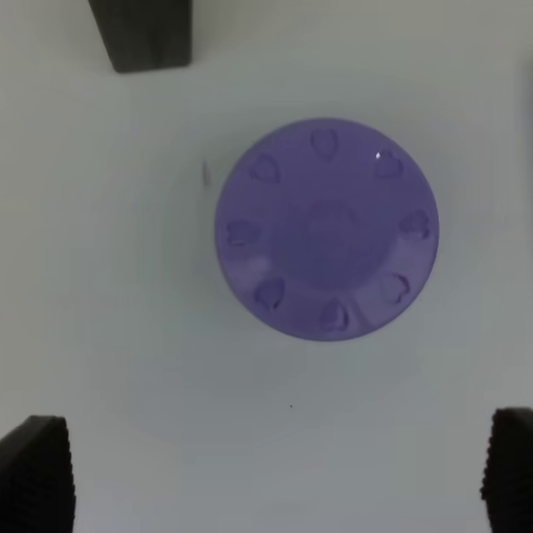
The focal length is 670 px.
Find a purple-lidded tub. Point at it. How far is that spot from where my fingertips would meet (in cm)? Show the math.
Where the fingertips would meet: at (277, 433), depth ≈ 12.4 cm
Purple-lidded tub: at (325, 228), depth ≈ 22.2 cm
Forward = object depth - fingertip depth = 22.2 - 12.4 = 9.8 cm
Right of the fingertips ≈ 1.9 cm
Down from the fingertips ≈ -4.4 cm
Total distance = sqrt(forward^2 + right^2 + down^2) = sqrt(9.8^2 + 1.9^2 + (-4.4)^2) = 10.9 cm
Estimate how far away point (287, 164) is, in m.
0.22
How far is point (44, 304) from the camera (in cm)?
26.5
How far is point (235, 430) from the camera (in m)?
0.27
